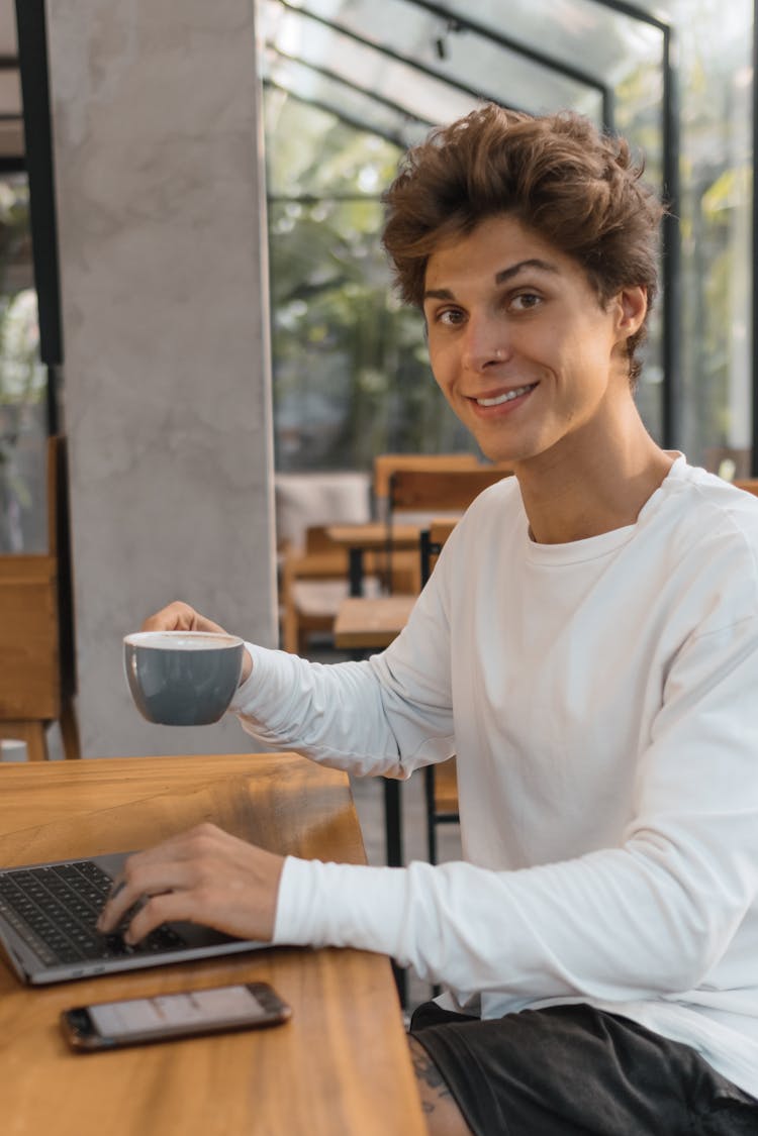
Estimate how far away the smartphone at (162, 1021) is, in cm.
78.5
